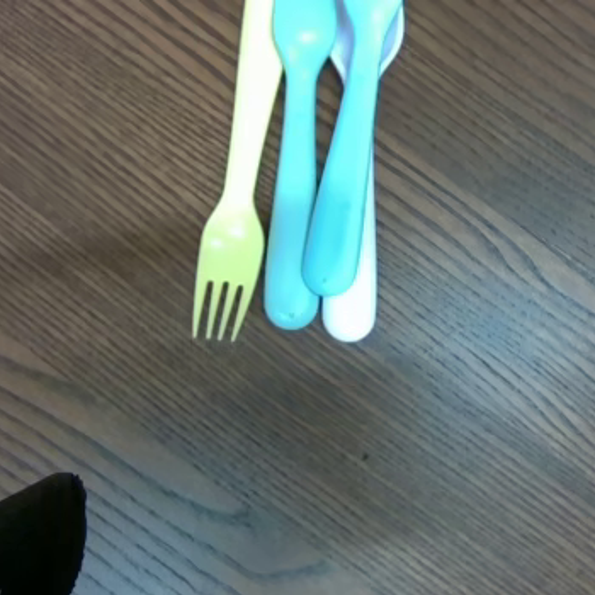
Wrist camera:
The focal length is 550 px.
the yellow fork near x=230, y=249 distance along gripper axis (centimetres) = 14.0
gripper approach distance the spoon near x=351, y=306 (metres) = 0.130
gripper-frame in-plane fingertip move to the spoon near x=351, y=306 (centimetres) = 0.3 left, then 2.6 down
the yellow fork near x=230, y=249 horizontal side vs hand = left
